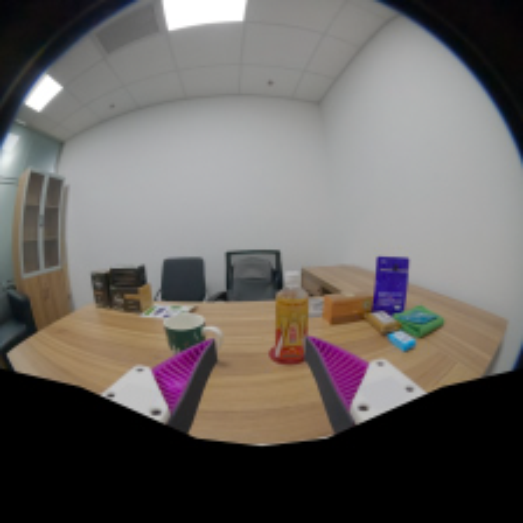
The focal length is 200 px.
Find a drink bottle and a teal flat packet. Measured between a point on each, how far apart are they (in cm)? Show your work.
Drink bottle: pixel (290, 325), depth ≈ 37.0 cm
Teal flat packet: pixel (419, 323), depth ≈ 40.6 cm
Offset across the image ≈ 37.2 cm
Depth offset = 40.6 − 37.0 = 3.6 cm
Distance = √(offset across the image² + depth offset²) = √(37.2² + 3.6²) = 37.4 cm
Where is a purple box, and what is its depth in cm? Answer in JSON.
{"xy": [391, 283], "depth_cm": 56.3}
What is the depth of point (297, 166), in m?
1.827
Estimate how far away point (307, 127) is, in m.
1.794
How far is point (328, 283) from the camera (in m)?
1.060
